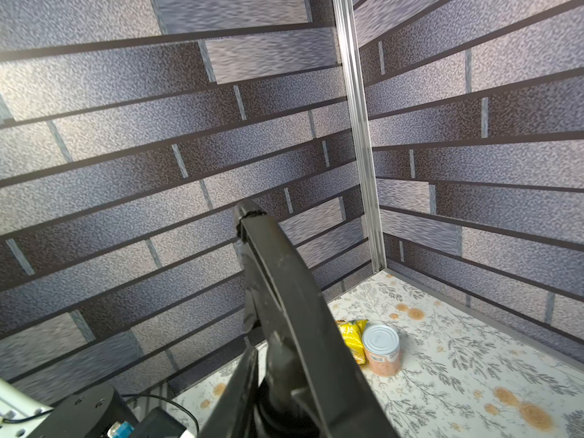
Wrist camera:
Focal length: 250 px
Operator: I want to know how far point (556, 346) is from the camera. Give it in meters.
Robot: Around 0.483 meters
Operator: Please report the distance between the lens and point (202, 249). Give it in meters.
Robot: Around 0.610 meters
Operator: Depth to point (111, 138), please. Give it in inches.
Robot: Around 19.4 inches
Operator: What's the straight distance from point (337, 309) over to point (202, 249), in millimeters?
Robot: Around 411 millimeters
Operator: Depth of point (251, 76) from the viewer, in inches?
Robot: Around 23.2 inches
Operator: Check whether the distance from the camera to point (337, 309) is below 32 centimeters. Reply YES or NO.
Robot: NO
